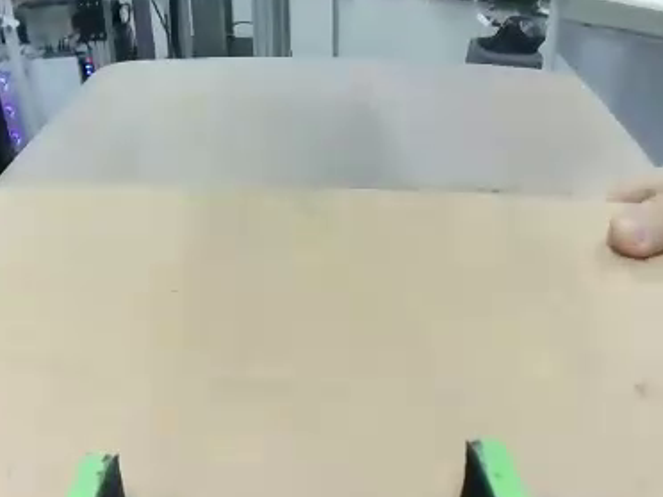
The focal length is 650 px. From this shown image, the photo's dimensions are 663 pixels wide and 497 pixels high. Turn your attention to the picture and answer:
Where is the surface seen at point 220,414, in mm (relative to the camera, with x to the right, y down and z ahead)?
(-30, 45, 168)

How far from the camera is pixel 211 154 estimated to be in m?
0.55

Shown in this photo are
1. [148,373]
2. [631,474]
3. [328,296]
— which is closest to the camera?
[631,474]

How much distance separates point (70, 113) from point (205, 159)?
0.656 ft

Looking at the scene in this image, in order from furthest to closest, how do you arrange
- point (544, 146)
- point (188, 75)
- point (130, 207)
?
point (188, 75) → point (544, 146) → point (130, 207)

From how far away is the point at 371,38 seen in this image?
3.53 m

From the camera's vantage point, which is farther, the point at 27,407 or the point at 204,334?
the point at 204,334

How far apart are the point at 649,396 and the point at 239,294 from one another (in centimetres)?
13.5

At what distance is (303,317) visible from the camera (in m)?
0.20

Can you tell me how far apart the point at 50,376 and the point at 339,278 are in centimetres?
10.0

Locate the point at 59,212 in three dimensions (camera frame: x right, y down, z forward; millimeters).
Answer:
(-111, -15, 248)

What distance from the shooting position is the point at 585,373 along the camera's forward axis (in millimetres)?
186

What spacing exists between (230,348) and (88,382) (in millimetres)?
44

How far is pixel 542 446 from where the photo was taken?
16.3cm

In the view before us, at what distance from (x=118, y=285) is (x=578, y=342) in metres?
0.15

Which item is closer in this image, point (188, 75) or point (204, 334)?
point (204, 334)

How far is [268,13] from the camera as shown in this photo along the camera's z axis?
76.33 inches

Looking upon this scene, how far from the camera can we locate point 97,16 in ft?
6.12

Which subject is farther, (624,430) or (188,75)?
(188,75)

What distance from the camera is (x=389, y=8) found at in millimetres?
4136

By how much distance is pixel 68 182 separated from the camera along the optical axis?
0.51 m

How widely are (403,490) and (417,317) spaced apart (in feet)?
0.22

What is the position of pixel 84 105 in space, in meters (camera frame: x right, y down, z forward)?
(-0.264, -0.157, 0.651)
